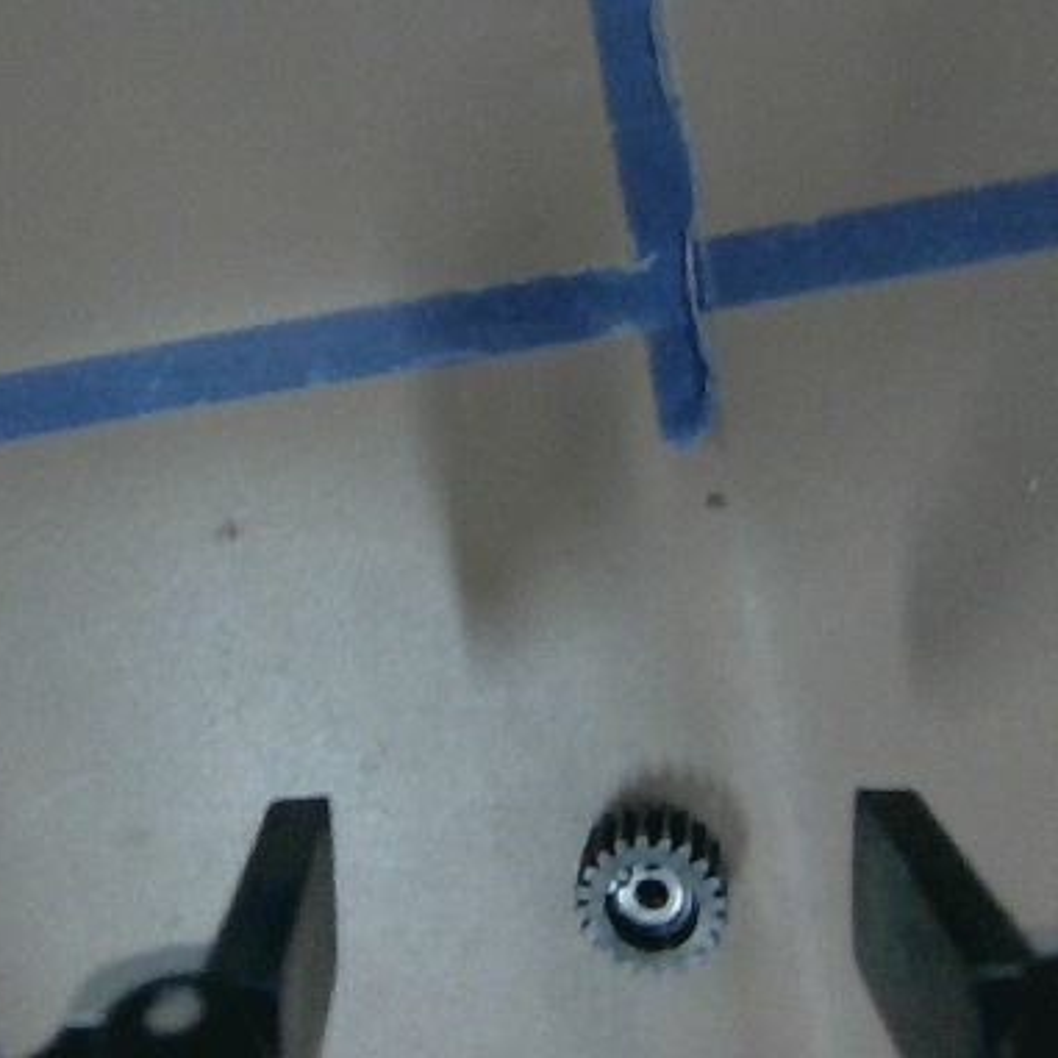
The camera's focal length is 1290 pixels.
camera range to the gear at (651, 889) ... 7 inches
